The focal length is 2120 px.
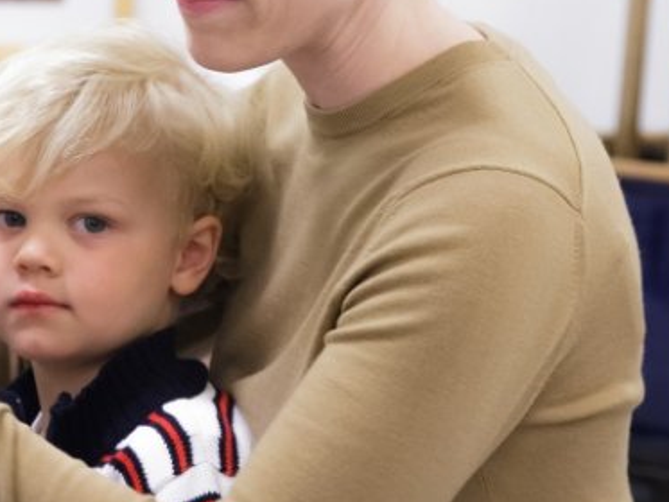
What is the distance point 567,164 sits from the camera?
138cm

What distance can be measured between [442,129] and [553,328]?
16cm

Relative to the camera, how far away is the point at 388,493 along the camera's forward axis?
1.30 meters

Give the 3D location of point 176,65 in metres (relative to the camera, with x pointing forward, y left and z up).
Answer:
(1.66, 0.12, 0.15)

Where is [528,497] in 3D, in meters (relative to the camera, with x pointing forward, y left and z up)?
(1.42, -0.13, -0.16)

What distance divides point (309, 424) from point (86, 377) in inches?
15.3

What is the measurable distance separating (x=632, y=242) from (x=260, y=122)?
0.42 m

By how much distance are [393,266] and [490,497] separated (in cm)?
18

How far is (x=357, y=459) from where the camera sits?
1295 millimetres

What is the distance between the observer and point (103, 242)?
5.26 feet

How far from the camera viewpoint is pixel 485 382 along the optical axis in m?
1.32

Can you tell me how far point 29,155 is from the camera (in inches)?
61.9

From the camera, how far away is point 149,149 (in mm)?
1609

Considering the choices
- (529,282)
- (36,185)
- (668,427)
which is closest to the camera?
(529,282)

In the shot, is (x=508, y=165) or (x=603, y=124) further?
(x=603, y=124)

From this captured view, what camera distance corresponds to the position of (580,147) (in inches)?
55.3

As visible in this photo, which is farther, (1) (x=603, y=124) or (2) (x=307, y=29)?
(1) (x=603, y=124)

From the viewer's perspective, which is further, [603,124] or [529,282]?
[603,124]

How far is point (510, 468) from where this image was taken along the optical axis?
55.4 inches

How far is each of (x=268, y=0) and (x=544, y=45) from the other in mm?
2539

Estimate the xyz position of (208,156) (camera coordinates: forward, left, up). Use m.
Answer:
(1.64, 0.10, 0.07)

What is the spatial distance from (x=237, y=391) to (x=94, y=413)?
11 centimetres

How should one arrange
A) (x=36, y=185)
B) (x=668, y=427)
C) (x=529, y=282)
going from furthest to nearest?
(x=668, y=427), (x=36, y=185), (x=529, y=282)
